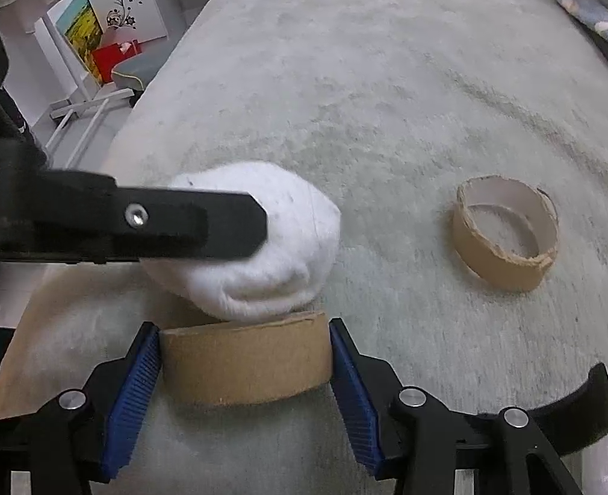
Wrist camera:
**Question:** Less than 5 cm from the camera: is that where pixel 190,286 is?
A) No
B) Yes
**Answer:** A

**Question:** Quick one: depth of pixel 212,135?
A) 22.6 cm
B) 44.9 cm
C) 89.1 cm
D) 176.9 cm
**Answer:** A

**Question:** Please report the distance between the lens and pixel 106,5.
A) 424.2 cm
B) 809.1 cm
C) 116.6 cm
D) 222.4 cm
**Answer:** C

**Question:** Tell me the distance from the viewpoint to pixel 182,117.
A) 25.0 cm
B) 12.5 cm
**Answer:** A

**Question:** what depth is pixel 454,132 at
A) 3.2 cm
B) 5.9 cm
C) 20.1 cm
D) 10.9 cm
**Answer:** C

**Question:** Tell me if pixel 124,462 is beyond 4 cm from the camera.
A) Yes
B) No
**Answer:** A

